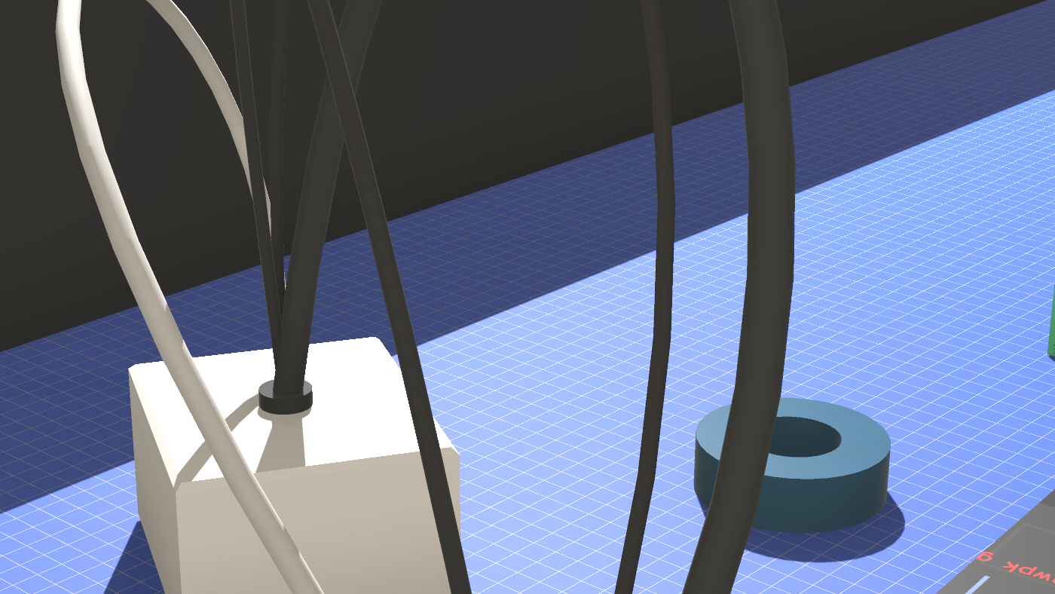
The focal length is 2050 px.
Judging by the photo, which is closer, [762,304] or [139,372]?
[762,304]

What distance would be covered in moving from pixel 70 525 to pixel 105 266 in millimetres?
214

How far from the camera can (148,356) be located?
786 millimetres

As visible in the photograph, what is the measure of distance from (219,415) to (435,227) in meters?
0.55

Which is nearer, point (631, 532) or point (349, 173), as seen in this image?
point (631, 532)

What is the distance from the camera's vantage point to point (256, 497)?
0.39 meters

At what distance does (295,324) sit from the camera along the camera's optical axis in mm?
590

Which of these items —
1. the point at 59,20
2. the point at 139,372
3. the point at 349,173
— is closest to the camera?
the point at 59,20

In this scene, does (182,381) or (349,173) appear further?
(349,173)

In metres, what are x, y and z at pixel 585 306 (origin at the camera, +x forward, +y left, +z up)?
(0.838, -0.024, -0.004)

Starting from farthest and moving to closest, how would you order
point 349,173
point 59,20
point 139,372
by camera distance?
point 349,173, point 139,372, point 59,20

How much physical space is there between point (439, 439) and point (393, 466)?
18 mm

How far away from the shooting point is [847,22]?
123.8cm

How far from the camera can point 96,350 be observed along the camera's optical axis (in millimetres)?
791

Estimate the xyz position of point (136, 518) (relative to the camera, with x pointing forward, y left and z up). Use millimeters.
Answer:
(659, 126, -71)

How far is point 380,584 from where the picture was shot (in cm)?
58.9

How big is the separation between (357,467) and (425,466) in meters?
0.22

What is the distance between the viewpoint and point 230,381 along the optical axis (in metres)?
0.63

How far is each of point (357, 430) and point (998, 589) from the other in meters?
0.19

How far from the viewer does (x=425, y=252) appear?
898 millimetres

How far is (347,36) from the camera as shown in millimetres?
532

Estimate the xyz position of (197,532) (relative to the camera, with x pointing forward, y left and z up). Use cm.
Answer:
(56.5, 9.1, -6.5)

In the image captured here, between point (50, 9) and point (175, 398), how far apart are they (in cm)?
24.5
